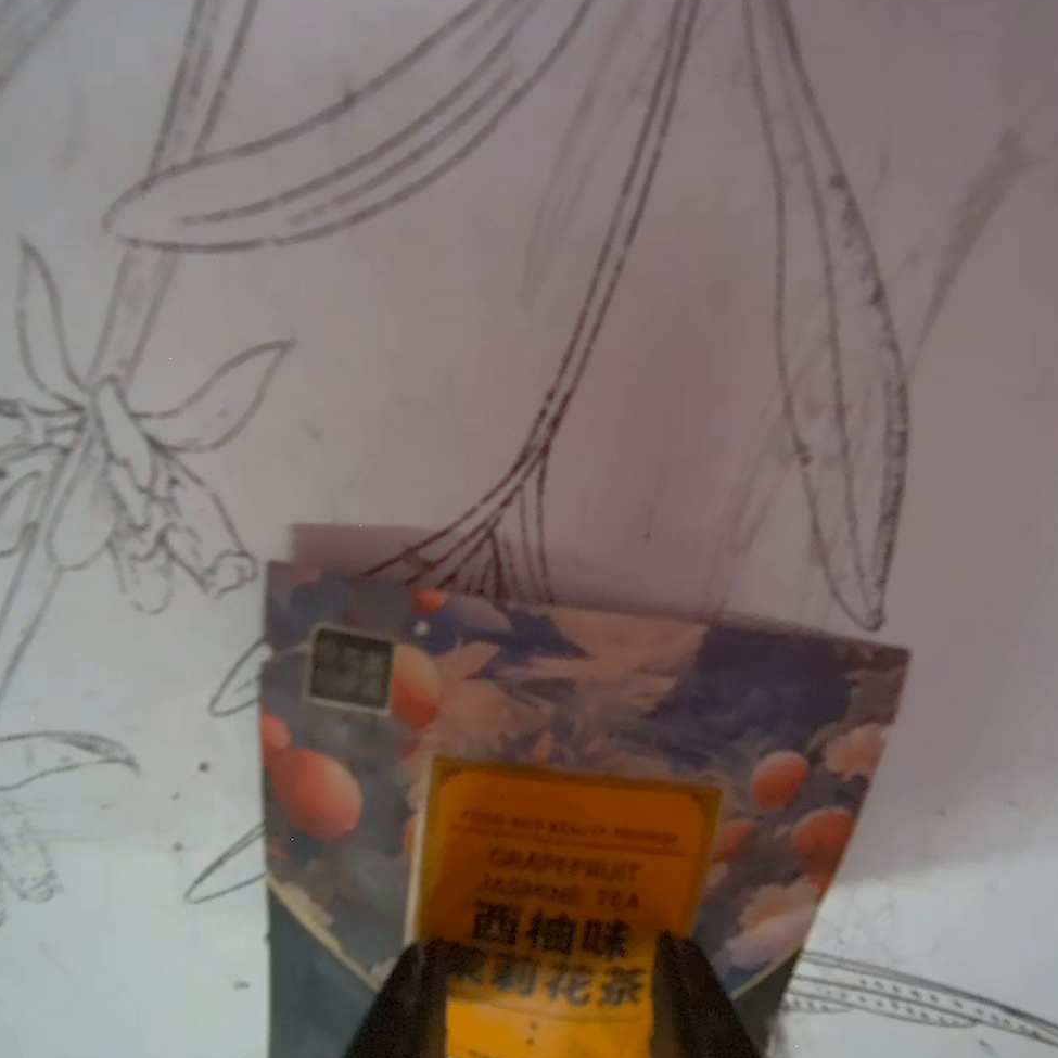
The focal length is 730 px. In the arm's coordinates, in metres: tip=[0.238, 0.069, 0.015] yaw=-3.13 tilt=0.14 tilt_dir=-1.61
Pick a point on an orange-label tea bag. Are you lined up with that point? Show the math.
Orange-label tea bag: pixel (563, 862)
Where the gripper would land: (553, 989)
Error right in the picture ≈ 0.001 m
Error up in the picture ≈ 0.019 m
Picture right, in the arm's axes = (cos(yaw), sin(yaw)) = (cos(-3.13), sin(-3.13)) = (-1.000, -0.012)
Picture up, in the arm's axes = (-sin(yaw), cos(yaw)) = (0.012, -1.000)
Move = error right · picture right + error up · picture up = 0.001 · (-1.000, -0.012) + 0.019 · (0.012, -1.000) = (-0.001, -0.019) m
Target = tip + move = (0.238, 0.069) + (-0.001, -0.019) = (0.237, 0.050) m
Distance to move = √((-0.001)² + (-0.019)²) = 0.019 m
Lined up (within 0.02 m)? 0.019 < 0.02, so yes
